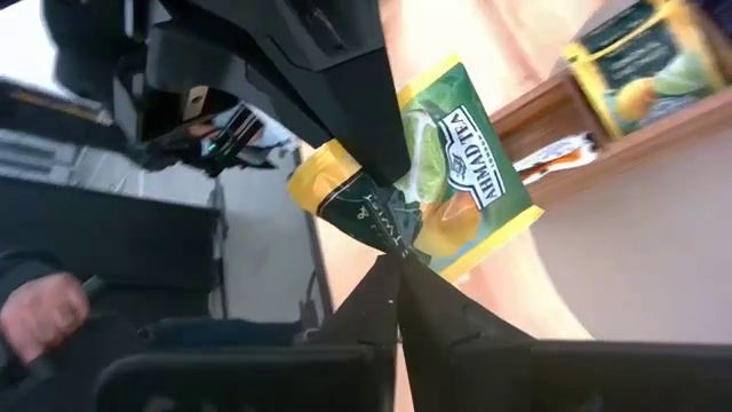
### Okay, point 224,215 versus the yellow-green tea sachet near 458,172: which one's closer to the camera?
the yellow-green tea sachet near 458,172

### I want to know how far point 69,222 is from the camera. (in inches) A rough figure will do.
73 inches

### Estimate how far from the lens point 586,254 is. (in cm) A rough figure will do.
29 centimetres

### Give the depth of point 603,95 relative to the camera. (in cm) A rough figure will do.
26 centimetres

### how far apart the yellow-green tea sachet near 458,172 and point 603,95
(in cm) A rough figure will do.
21 centimetres

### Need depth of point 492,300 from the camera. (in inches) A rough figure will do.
13 inches

